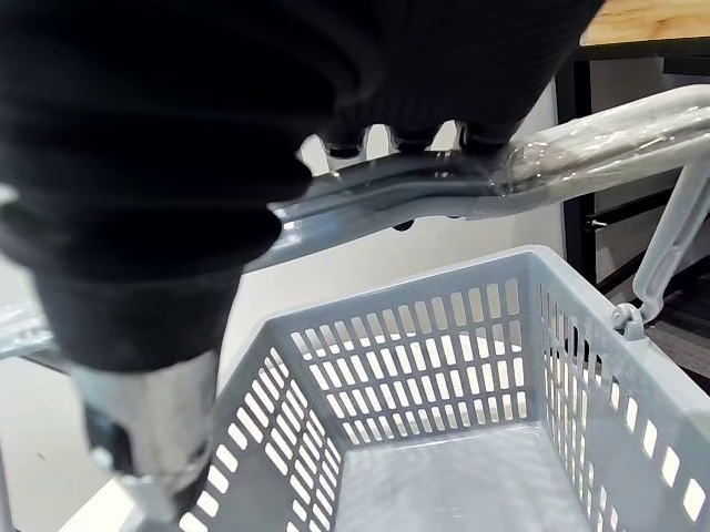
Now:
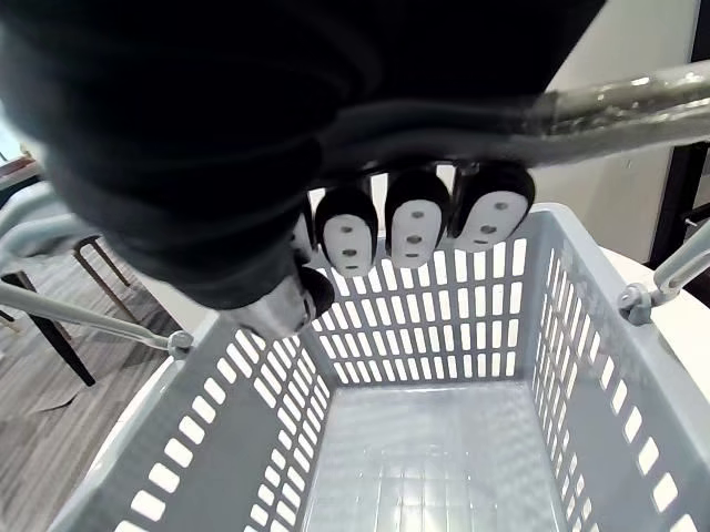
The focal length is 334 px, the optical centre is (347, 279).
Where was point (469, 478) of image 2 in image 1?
out of view
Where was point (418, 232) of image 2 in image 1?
moved
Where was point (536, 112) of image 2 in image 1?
moved
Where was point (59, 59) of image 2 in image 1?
on the gripper
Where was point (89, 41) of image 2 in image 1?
on the gripper
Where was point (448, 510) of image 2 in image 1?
out of view
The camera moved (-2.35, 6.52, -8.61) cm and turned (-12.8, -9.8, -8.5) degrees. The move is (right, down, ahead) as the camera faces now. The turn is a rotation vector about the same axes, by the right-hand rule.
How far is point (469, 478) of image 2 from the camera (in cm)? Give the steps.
Same point in image 1: out of view, so can't triangulate
Depth ≈ 27.9 cm
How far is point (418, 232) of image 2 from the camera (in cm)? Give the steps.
Same point in image 1: it moved, so can't triangulate
Depth ≈ 8.8 cm
